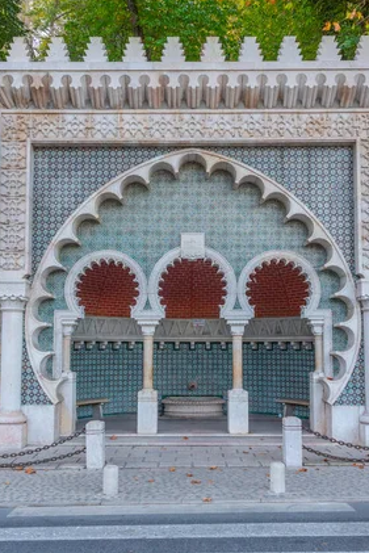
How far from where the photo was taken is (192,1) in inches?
691

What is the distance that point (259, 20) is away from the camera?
19290mm

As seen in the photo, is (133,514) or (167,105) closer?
(133,514)

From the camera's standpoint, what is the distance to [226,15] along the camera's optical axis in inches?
699

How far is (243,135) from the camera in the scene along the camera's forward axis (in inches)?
413

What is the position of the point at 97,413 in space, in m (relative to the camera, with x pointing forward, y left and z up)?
(13.19, 2.07, -3.26)

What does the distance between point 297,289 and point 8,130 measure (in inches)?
271

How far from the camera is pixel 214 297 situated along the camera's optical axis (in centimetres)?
1422

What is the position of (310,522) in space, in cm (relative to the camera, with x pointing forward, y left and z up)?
(591, -136, -264)

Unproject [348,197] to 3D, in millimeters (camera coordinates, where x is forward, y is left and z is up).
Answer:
(10594, -3076, 1469)

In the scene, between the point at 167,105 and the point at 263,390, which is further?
the point at 263,390

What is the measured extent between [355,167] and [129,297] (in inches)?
240

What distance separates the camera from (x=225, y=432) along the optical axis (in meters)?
10.9

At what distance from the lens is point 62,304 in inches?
416

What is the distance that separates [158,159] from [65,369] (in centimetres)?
432

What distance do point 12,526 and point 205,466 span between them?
3391mm

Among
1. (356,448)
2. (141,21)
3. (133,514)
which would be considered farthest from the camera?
(141,21)

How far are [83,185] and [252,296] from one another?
5.31m

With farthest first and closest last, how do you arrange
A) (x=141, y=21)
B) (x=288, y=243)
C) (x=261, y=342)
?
(x=141, y=21), (x=261, y=342), (x=288, y=243)

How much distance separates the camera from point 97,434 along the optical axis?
8314mm

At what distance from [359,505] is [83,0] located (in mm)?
20423

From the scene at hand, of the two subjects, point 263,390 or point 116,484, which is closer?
point 116,484

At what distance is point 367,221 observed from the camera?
10.3 meters
